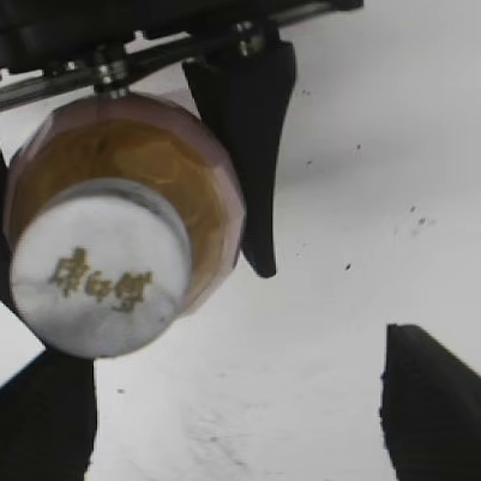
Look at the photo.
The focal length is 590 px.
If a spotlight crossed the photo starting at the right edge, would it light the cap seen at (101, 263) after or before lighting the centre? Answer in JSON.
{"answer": "after"}
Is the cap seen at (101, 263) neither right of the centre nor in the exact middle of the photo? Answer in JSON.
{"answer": "yes"}
